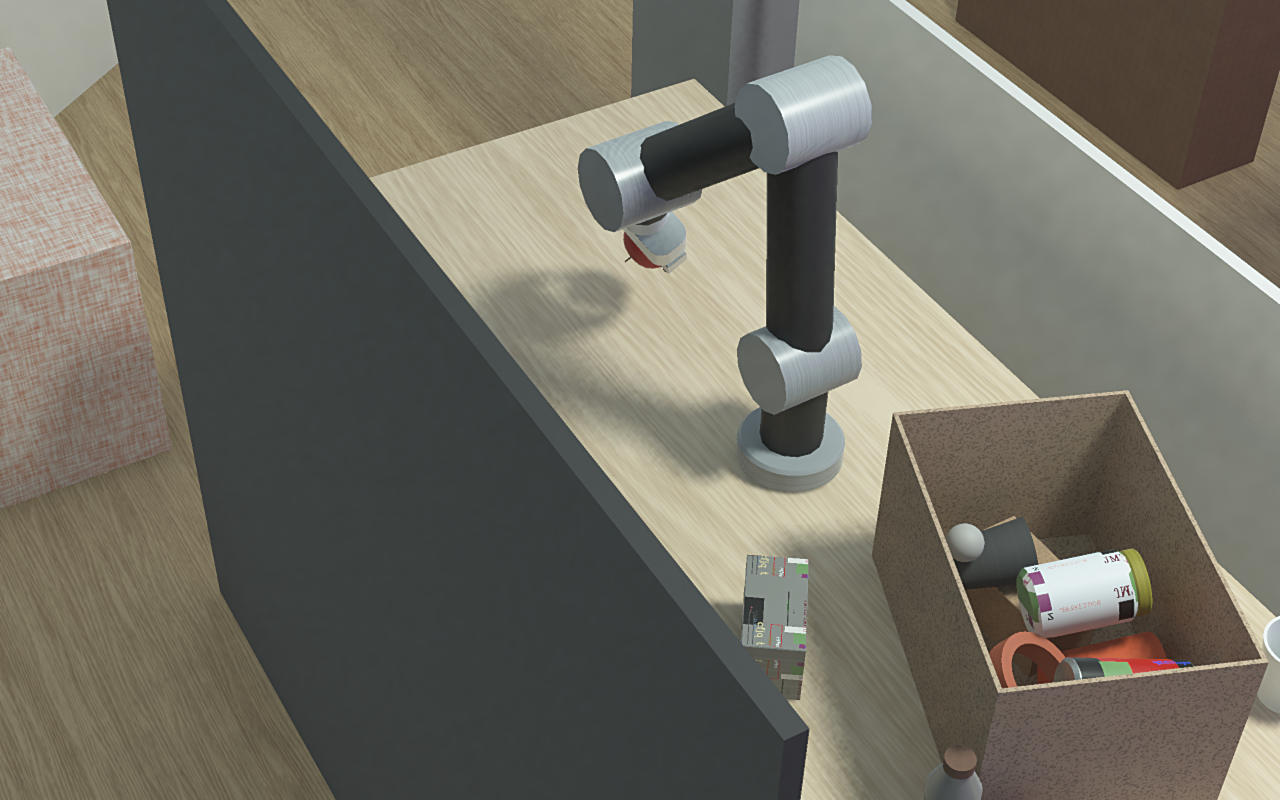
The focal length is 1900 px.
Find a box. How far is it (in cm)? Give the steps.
Position in the image: (776, 619)
Endpoints: (741, 625), (806, 629)
Apparent span = √((806 − 741)² + (629 − 625)²) = 65 px
Physical span ≈ 6.7 cm
Depth = focal length × physical span ÷ apparent span = 1900 × 6.7 ÷ 65 = 195.8 cm
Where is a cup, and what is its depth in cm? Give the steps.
Position in the image: (1000, 556)
Endpoints: (985, 529), (1005, 585)
Apparent span = √((1005 − 985)² + (585 − 529)²) = 59 px
Physical span ≈ 6.2 cm
Depth = focal length × physical span ÷ apparent span = 1900 × 6.2 ÷ 59 = 199.7 cm
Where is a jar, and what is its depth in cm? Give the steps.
Position in the image: (1084, 592)
Endpoints: (1020, 606), (1148, 579)
Apparent span = √((1148 − 1020)² + (606 − 579)²) = 131 px
Physical span ≈ 12.8 cm
Depth = focal length × physical span ÷ apparent span = 1900 × 12.8 ÷ 131 = 185.6 cm
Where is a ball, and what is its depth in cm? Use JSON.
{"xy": [965, 542], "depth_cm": 194.9}
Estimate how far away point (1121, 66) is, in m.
3.914
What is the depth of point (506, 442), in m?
1.533
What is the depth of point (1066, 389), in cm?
263.1
